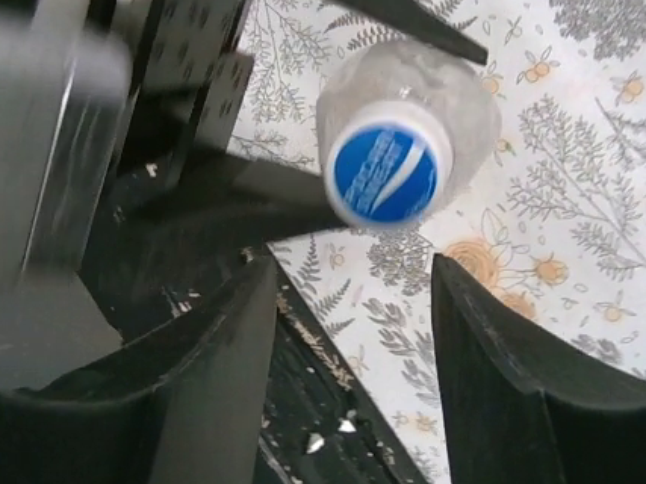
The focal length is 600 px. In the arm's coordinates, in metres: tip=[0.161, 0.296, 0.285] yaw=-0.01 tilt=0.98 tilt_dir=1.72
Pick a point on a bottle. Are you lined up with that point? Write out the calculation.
Bottle: at (407, 114)
Going straight down, the gripper lands at: (449, 255)
Gap right in the picture ≈ 0.015 m (measured parallel to the ground, though from here the point appears left of the landing spot)
Gap up in the picture ≈ 0.037 m
Picture right, in the arm's axes = (cos(yaw), sin(yaw)) = (cos(-0.01), sin(-0.01)) = (1.000, -0.010)
Picture up, in the arm's axes = (-sin(yaw), cos(yaw)) = (0.010, 1.000)
Move = gap right × picture right + gap up × picture up = 0.015 × (1.000, -0.010) + 0.037 × (0.010, 1.000) = (0.015, 0.037) m
Target = tip + move = (0.161, 0.296) + (0.015, 0.037) = (0.176, 0.333) m
Length of the move = √(0.015² + 0.037²) = 0.040 m
Lined up (within 0.02 m)? 0.040 ≥ 0.02, so no
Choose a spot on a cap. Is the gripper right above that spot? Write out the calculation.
Cap: at (391, 156)
Going straight down, the gripper lands at: (449, 255)
Gap right in the picture ≈ 0.011 m (measured parallel to the ground, though from here the point appears left of the landing spot)
Gap up in the picture ≈ 0.027 m
Picture right, in the arm's axes = (cos(yaw), sin(yaw)) = (cos(-0.01), sin(-0.01)) = (1.000, -0.010)
Picture up, in the arm's axes = (-sin(yaw), cos(yaw)) = (0.010, 1.000)
Move = gap right × picture right + gap up × picture up = 0.011 × (1.000, -0.010) + 0.027 × (0.010, 1.000) = (0.011, 0.027) m
Target = tip + move = (0.161, 0.296) + (0.011, 0.027) = (0.172, 0.323) m
Length of the move = √(0.011² + 0.027²) = 0.029 m
Lined up (within 0.02 m)? 0.029 ≥ 0.02, so no
